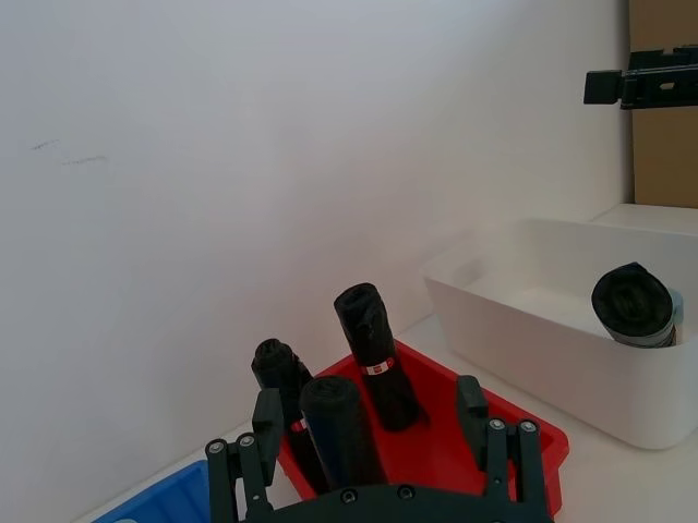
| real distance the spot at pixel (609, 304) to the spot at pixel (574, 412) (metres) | 0.13 |
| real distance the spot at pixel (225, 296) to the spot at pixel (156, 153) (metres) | 0.17 |
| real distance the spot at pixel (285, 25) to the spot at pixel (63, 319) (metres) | 0.39 |
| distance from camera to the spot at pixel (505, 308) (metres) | 0.41 |
